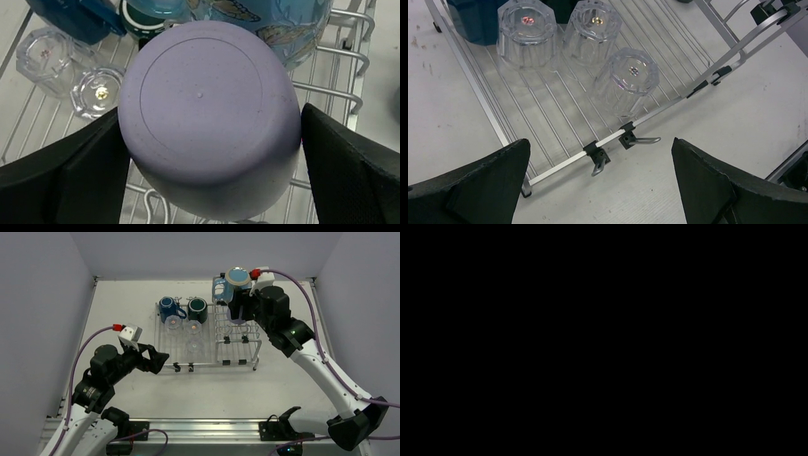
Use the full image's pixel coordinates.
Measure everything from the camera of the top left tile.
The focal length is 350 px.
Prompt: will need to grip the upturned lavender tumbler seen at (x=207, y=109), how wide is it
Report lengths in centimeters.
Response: That'd be about 6.3 centimeters.

